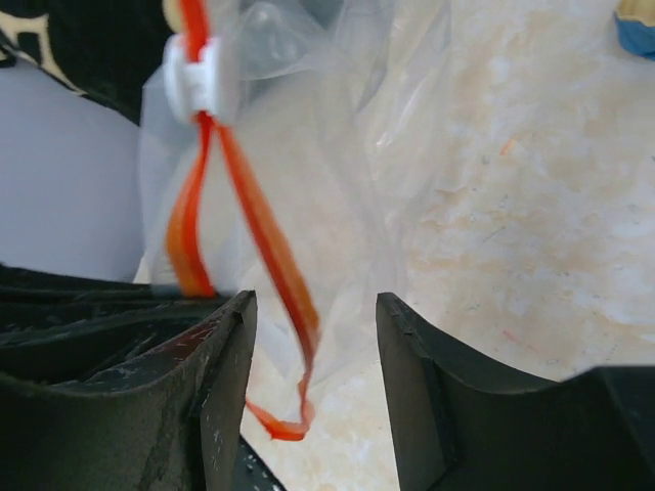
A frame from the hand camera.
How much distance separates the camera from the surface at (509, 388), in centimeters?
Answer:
I'd estimate 6.9 cm.
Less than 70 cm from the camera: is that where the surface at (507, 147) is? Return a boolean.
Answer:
true
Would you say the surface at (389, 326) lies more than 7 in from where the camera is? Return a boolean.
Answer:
false
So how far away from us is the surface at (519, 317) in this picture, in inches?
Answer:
Approximately 10.8 in.
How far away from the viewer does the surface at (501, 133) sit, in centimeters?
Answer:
It's 30.9 cm away.
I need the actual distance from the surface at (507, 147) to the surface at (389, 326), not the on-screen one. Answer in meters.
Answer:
roughly 0.233 m
